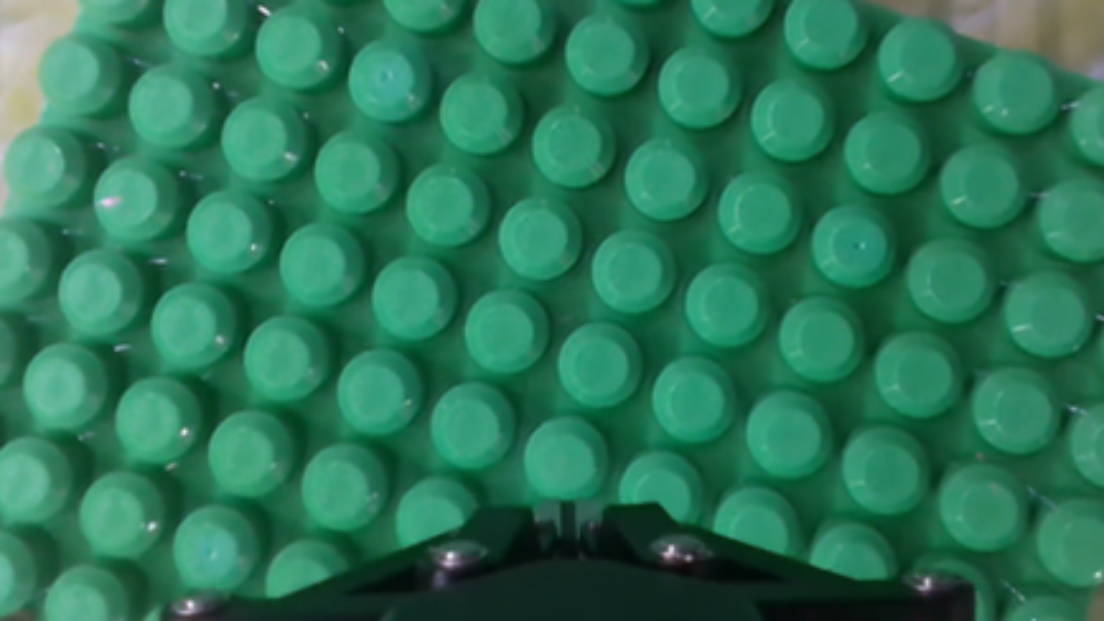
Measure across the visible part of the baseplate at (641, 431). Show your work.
Real span ~ 36.6 cm
Endpoints: (6, 211), (1092, 588)
Span in pixels = sqrt((1092 - 6)**2 + (588 - 211)**2) = 1150 px
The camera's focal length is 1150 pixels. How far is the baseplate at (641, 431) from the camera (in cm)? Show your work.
Distance = focal length * real span / span in pixels = 1150 * 36.6 / 1150 = 36.6 cm
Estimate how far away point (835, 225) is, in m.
0.36
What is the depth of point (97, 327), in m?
0.37
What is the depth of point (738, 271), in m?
0.36
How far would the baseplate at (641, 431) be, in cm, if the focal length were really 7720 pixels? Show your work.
Distance = focal length * real span / span in pixels = 7720 * 36.6 / 1150 = 245.7 cm
